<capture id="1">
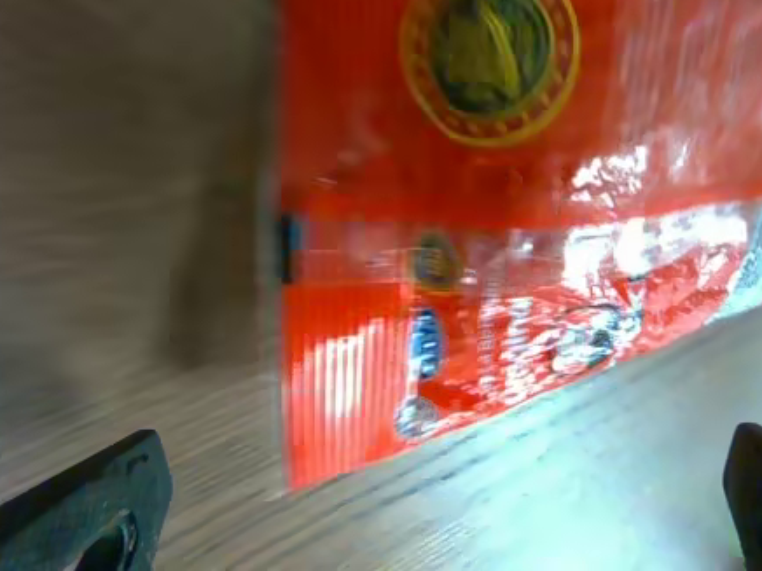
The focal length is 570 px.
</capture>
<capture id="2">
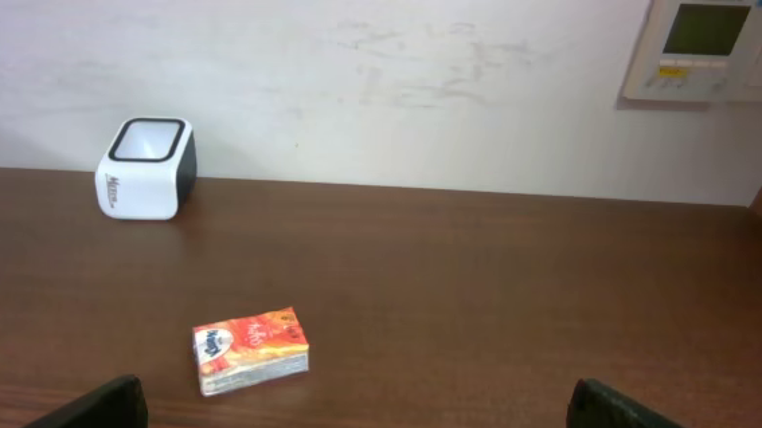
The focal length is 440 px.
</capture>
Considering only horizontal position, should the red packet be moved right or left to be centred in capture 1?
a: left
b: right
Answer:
a
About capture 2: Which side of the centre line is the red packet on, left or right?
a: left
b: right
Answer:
a
